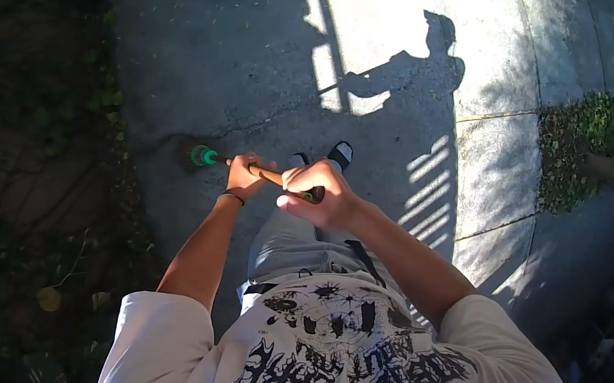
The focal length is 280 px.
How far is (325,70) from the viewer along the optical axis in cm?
128.4

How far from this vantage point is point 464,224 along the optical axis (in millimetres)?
1740

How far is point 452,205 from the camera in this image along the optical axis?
1.51 m

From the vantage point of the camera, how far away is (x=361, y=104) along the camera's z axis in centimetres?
134.3

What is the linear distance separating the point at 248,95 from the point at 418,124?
906 millimetres

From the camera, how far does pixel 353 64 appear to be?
1.29 m

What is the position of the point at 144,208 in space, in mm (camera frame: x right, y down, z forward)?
(-971, 122, 1487)

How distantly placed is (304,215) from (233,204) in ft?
0.80

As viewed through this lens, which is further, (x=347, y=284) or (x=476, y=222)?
(x=476, y=222)

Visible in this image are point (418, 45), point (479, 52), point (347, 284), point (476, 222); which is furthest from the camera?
point (476, 222)

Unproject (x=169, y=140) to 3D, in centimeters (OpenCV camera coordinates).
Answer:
(-72.7, -26.2, 134.1)

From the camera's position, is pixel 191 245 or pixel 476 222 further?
pixel 476 222

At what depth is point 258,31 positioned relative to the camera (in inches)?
48.54

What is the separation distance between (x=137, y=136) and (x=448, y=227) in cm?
190.2

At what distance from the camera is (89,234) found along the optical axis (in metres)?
1.04

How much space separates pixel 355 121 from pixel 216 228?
1054mm

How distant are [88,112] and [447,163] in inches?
83.13

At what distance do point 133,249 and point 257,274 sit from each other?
1408mm

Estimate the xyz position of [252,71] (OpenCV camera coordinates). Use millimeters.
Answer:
(-257, -590, 1275)

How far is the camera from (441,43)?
1.28 metres

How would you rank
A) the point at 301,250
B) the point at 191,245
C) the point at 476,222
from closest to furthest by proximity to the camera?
the point at 191,245, the point at 301,250, the point at 476,222

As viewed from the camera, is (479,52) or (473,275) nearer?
(479,52)

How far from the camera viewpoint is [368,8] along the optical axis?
46.65 inches
